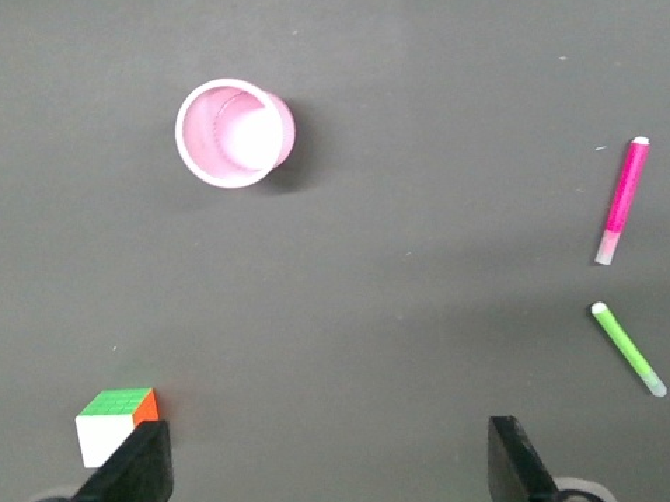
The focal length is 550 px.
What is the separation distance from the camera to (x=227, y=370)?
62.0 centimetres

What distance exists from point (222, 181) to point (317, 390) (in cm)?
27.4

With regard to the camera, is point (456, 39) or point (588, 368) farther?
point (588, 368)

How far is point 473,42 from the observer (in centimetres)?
52.0

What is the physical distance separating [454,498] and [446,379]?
155 millimetres

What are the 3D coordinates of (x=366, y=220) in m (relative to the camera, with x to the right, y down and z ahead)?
(0.034, -0.032, 0.568)

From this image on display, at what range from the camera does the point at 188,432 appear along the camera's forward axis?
2.108 ft

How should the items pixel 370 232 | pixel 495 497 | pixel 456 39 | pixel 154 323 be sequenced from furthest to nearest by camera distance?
pixel 154 323, pixel 370 232, pixel 456 39, pixel 495 497

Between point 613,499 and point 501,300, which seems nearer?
point 501,300

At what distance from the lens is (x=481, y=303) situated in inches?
22.79

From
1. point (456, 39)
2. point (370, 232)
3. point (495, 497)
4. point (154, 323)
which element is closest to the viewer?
point (495, 497)

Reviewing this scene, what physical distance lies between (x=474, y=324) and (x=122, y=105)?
17.03 inches

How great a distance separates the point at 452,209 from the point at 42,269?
44.8 centimetres

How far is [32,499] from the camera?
68.0 centimetres

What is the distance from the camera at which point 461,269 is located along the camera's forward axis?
57.2 centimetres

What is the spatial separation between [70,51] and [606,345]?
63.8 cm

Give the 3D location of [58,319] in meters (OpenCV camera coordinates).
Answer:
(-0.308, 0.076, 0.621)

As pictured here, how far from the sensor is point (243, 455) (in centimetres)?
64.4

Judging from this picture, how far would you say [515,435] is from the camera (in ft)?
0.439

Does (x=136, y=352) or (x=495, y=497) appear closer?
(x=495, y=497)

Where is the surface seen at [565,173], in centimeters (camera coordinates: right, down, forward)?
(23.6, -8.0, 54.1)

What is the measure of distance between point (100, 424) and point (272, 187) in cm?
30.7

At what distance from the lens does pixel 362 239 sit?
573 mm
